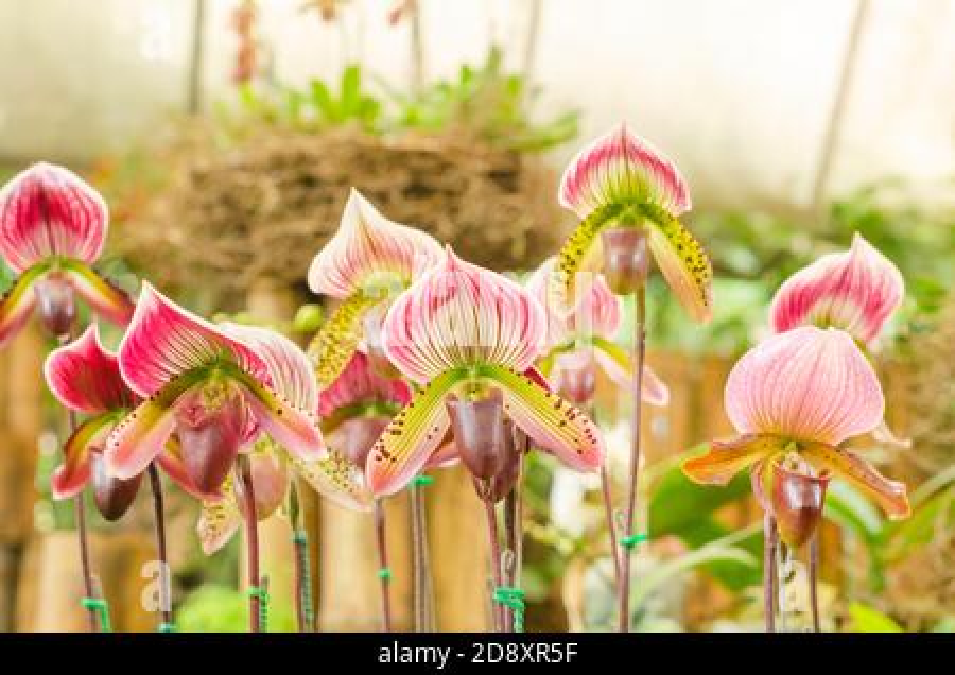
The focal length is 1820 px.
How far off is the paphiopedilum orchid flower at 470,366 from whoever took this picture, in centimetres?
74.1 centimetres.
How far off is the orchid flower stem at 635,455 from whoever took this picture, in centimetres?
81.4 centimetres.
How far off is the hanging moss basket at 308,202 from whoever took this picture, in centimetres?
128.2 centimetres.
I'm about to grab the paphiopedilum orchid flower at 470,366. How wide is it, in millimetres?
90 millimetres.
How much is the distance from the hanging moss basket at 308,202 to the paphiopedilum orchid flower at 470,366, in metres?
0.563 metres.
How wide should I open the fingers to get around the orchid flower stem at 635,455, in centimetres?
0.4 centimetres.
